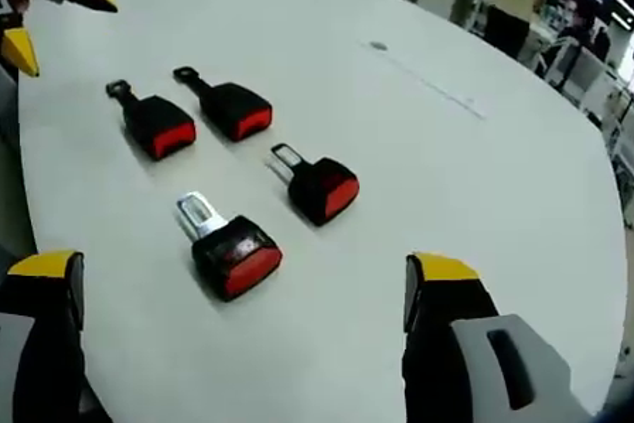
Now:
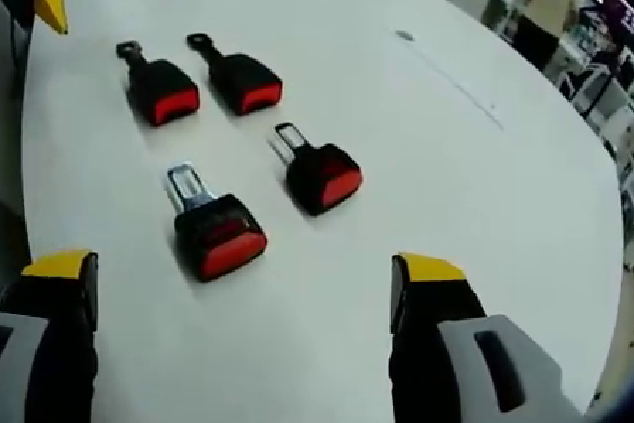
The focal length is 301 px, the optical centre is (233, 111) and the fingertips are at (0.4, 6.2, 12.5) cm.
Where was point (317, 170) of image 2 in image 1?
[317, 184]
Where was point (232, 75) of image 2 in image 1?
[223, 104]
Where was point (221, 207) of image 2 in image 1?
[234, 229]
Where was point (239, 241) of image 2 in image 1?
[256, 258]
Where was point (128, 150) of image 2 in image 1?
[132, 186]
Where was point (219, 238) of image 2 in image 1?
[237, 258]
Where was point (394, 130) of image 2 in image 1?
[381, 138]
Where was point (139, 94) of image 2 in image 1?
[135, 131]
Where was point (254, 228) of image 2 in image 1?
[268, 244]
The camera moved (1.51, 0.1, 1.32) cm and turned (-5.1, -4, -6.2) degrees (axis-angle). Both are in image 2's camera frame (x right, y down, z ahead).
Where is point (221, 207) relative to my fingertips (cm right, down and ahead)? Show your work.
In image 1: (234, 229)
Lens distortion: small
With the camera's turn undone = (234, 229) rotated by (5.1, 4, 6.2) degrees = (244, 200)
Parallax in x = 244 − 221 = 23 px
Pixels from centre = 244 − 233 = 11 px
Depth = (focal length × move right − pixels from centre × move ahead) ÷ parallax = (301 × 1.51 − 11 × 1.32) ÷ 23 = (454.51 − 14.52) ÷ 23 = 439.99 ÷ 23 = 19.1 cm
Right of the camera ≈ -0.8 cm
Down from the camera ≈ 6.3 cm
Offset = (right, down, depth) − fingertips = (-0.8, 6.3, 19.1) − (0.4, 6.2, 12.5) = (-1.2, 0.1, 6.6) cm
Between the fingers? no
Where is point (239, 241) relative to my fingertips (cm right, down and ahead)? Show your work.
In image 1: (256, 258)
Lens distortion: large, but it has little effect on this depth
With the camera's turn undone = (256, 258) rotated by (5.1, 4, 6.2) degrees = (262, 230)
Parallax in x = 262 − 239 = 23 px
Pixels from centre = 262 − 233 = 29 px
Depth = (focal length × move right − pixels from centre × move ahead) ÷ parallax = (301 × 1.51 − 29 × 1.32) ÷ 23 = (454.51 − 38.28) ÷ 23 = 416.23 ÷ 23 = 18.1 cm
Right of the camera ≈ 0.4 cm
Down from the camera ≈ 8.4 cm
Offset = (right, down, depth) − fingertips = (0.4, 8.4, 18.1) − (0.4, 6.2, 12.5) = (0.0, 2.2, 5.6) cm
Between the fingers? no
